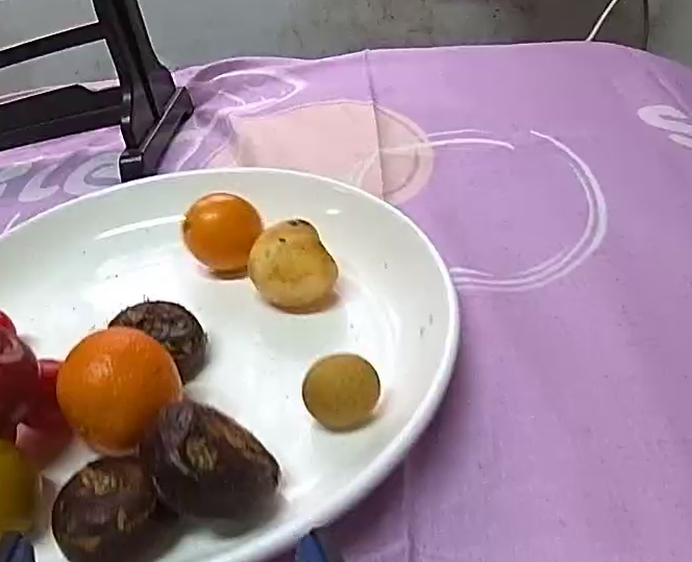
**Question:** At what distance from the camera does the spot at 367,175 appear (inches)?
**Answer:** 14.3 inches

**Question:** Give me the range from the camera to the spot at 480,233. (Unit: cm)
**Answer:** 31.3 centimetres

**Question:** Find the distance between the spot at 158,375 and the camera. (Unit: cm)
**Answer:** 20.8 centimetres

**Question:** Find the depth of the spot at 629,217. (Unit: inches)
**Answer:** 12.2 inches

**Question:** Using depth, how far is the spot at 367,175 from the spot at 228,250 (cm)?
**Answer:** 10.6 centimetres

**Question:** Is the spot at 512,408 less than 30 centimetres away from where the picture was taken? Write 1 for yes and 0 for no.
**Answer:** 1

